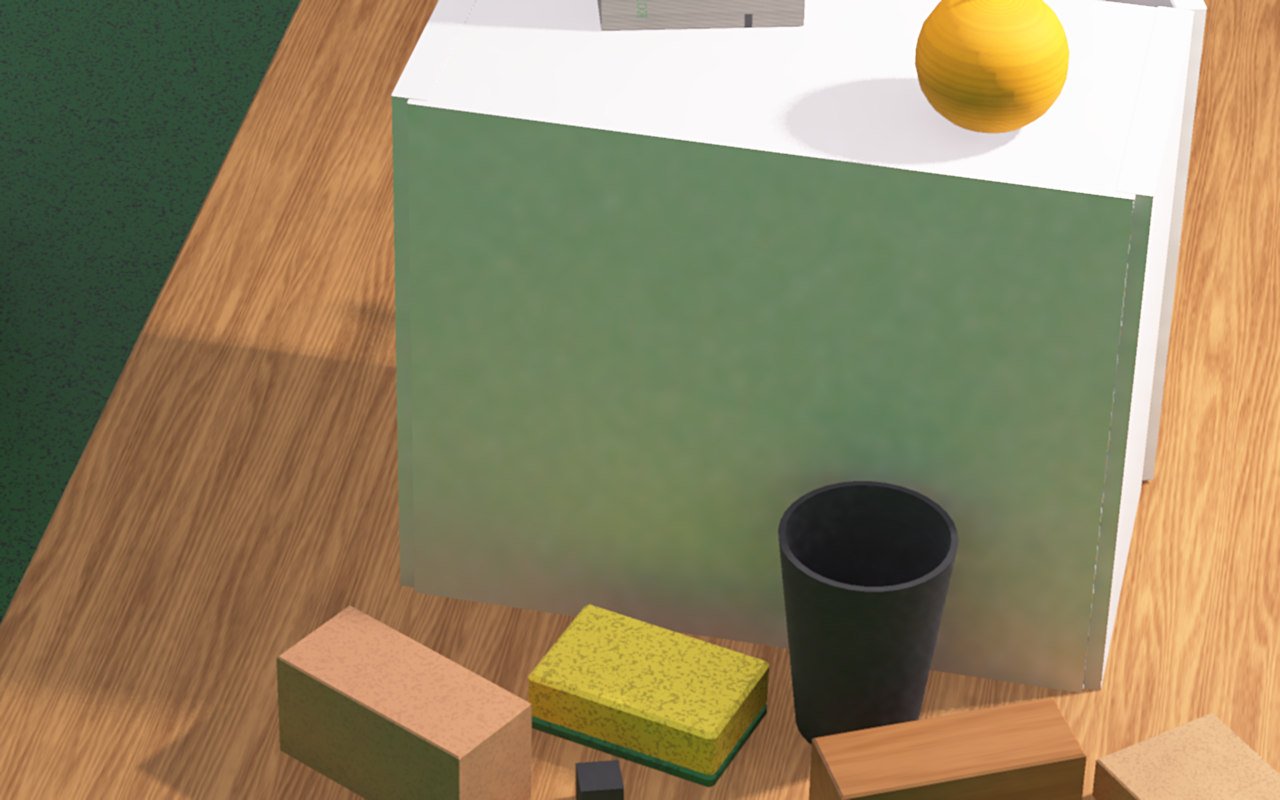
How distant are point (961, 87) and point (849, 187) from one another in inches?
2.50

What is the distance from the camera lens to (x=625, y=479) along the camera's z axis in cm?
187.3

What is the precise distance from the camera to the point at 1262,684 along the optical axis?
1.895m

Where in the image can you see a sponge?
(649, 695)

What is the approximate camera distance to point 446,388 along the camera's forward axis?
1865mm

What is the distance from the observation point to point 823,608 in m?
1.793

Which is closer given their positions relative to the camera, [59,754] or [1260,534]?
[59,754]

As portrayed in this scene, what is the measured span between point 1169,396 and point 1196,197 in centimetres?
18.0

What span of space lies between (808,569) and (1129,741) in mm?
178

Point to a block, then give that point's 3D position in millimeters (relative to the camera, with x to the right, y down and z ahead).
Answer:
(599, 781), at (-17, 162, 1805)

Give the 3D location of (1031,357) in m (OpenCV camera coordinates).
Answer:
(0.165, -0.018, 1.790)

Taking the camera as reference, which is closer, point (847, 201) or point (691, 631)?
point (847, 201)

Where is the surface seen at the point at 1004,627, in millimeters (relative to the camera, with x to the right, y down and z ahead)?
(161, 100, 1876)

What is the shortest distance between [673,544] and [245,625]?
7.78 inches

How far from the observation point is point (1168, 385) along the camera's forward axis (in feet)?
6.820

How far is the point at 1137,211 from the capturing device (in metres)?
1.741

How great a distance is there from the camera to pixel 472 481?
1892 millimetres

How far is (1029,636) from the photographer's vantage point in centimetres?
187.6
